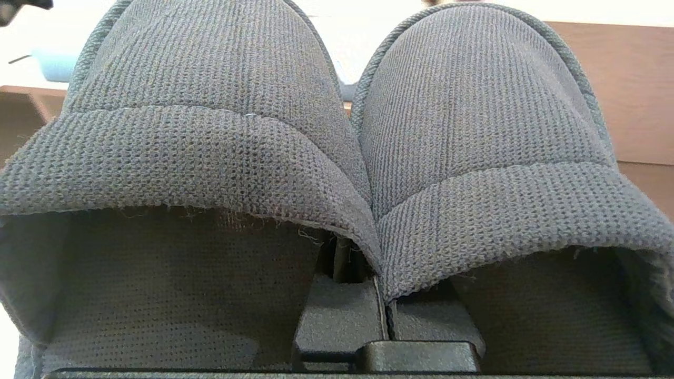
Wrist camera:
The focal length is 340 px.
point 62,75 or point 585,33 farther away:
point 62,75
